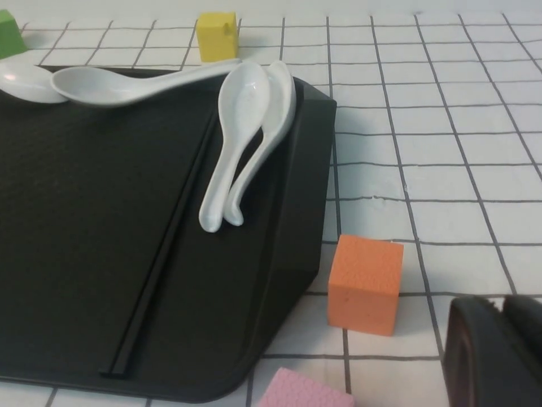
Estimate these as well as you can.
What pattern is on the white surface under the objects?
It has a grid of dark lines.
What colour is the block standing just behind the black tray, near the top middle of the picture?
The block is yellow.
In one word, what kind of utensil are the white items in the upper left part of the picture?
Spoons
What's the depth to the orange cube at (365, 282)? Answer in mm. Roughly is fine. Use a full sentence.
As far as I can tell, the orange cube at (365, 282) is 218 millimetres from the camera.
